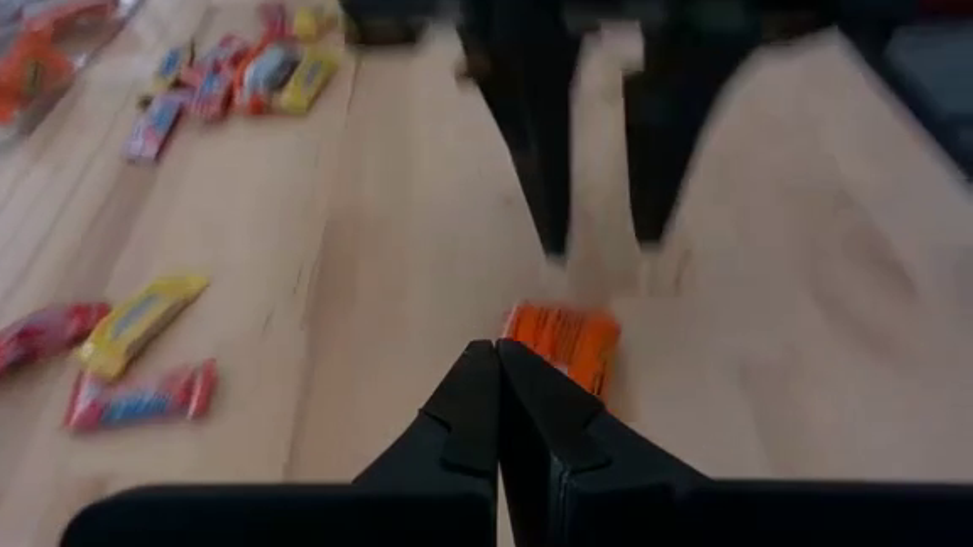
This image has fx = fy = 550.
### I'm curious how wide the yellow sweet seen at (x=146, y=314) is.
22 millimetres

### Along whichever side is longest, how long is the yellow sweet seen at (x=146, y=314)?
59 millimetres

